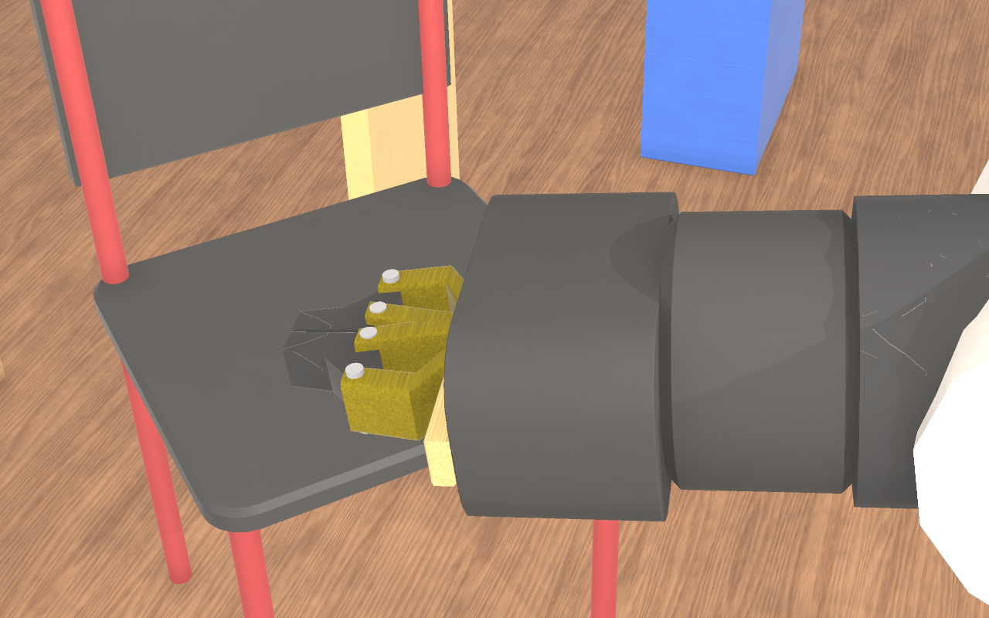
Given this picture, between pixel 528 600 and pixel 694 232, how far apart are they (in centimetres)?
149.3

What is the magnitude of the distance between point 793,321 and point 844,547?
1.595 meters

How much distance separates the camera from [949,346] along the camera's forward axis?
0.323 meters

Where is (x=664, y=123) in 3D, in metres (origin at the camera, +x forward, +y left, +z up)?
(2.545, -0.291, 0.319)

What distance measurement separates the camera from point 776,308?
1.098 feet

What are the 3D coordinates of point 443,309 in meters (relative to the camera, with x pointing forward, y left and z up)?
(0.400, 0.014, 0.000)

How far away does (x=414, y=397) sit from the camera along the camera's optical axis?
0.360m

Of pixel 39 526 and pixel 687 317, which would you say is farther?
pixel 39 526

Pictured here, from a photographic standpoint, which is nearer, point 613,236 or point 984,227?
point 984,227

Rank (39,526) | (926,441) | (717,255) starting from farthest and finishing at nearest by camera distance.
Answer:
(39,526) → (717,255) → (926,441)

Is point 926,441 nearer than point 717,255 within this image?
Yes

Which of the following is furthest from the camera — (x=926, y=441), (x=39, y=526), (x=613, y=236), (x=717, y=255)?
(x=39, y=526)

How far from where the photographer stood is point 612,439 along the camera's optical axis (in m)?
0.335

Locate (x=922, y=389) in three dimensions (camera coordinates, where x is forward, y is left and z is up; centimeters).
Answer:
(32.4, -9.4, -1.8)

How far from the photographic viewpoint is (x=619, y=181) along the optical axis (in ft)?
8.345

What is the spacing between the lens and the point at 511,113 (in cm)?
273.9

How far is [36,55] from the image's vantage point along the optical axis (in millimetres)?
2965

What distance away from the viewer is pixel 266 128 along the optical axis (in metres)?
1.553

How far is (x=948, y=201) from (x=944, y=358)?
0.148 feet

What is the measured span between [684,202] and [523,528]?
804mm

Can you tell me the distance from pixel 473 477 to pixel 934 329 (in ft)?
0.361

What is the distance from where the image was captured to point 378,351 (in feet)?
1.235

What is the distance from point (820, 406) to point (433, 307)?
114mm
